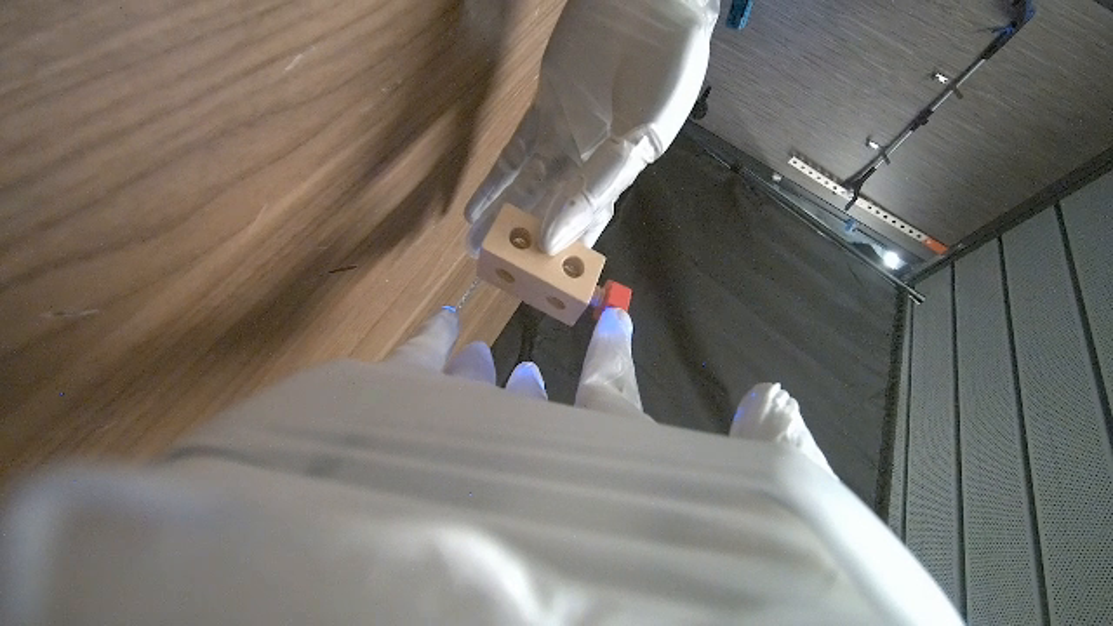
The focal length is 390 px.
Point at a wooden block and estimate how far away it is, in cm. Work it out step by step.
Position in the image: (543, 266)
Endpoints: (485, 236), (592, 293)
Apparent size = √((592 - 485)² + (293 - 236)²) = 121 px
Physical size ≈ 6.2 cm
Depth = focal length × physical size / apparent size = 390 × 6.2 / 121 = 20.0 cm
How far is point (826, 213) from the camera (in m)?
2.080
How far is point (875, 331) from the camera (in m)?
0.955
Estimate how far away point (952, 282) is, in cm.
182.0
